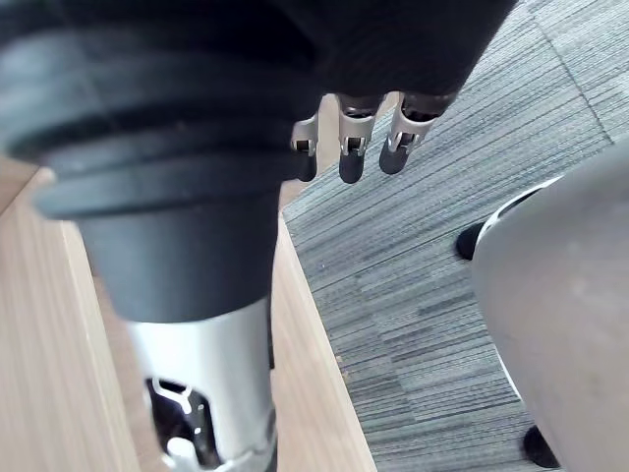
Question: Check: pixel [211, 402] nearer than 3 centimeters to camera?
Answer: No.

Question: How far is pixel [213, 369] from me, looking through this camera in centimeters? Answer in a sentence.
Answer: Measured from the camera, pixel [213, 369] is 6.2 centimeters away.

Question: Find the depth of pixel [599, 323]. (in centimeters) Answer in a sentence.
Answer: From where the picture was taken, pixel [599, 323] is about 13.1 centimeters away.

Question: Tell me how far into the scene pixel [335, 230] sits, measured from the camera. (in centimeters) Answer in a sentence.
Answer: The distance between the lens and pixel [335, 230] is 68.1 centimeters.

Question: depth from camera for pixel [602, 403]
(in centimeters) Answer in a sentence.
Answer: The camera sees pixel [602, 403] at a depth of 13.7 centimeters.

Question: Please report the distance between the lens and pixel [482, 397]. (in centimeters) Answer in a sentence.
Answer: From the viewpoint of this photo, pixel [482, 397] is 52.9 centimeters away.

Question: How far away from the viewer does pixel [381, 202] sit in centimeters? Answer in a sentence.
Answer: The depth of pixel [381, 202] is 63.5 centimeters.

